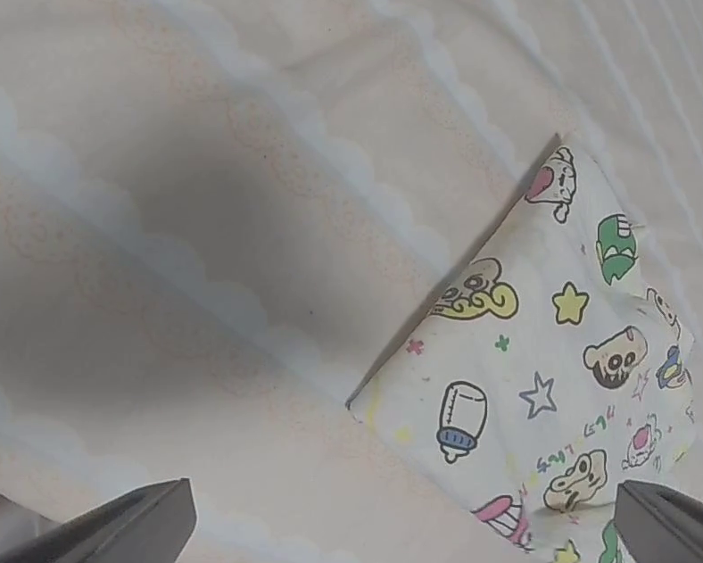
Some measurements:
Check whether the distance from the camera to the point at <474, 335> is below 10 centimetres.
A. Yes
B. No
B.

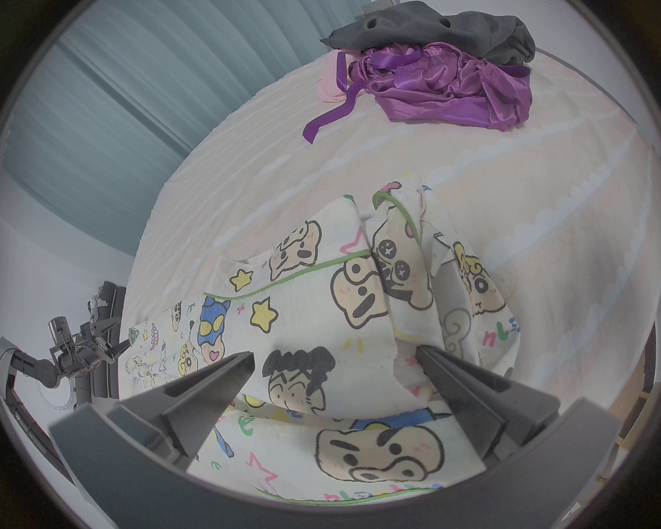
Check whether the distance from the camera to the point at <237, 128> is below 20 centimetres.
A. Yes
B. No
B.

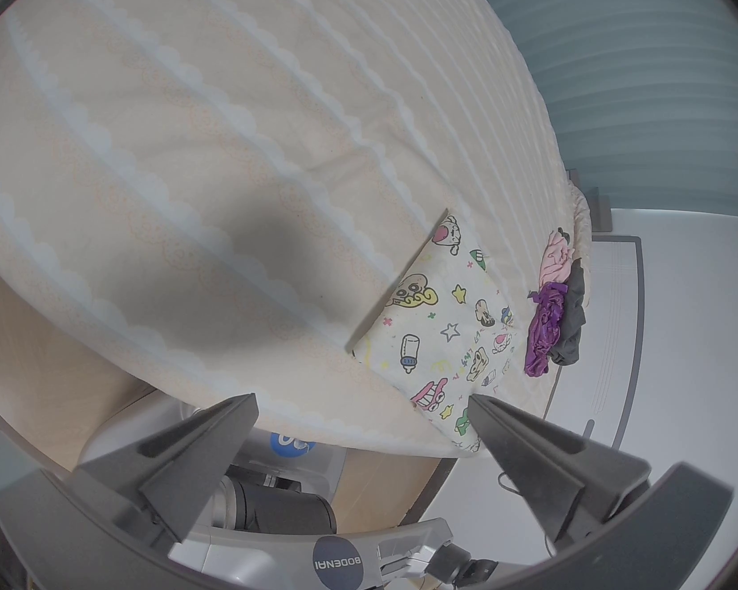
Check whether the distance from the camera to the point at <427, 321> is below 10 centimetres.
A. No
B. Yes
A.

